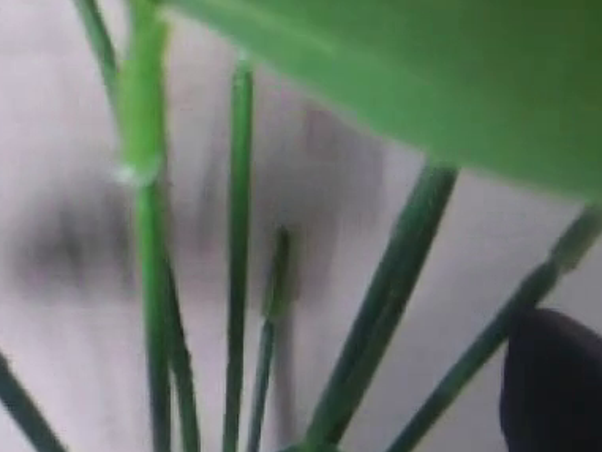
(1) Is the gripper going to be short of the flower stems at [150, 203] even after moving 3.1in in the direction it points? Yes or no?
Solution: No.
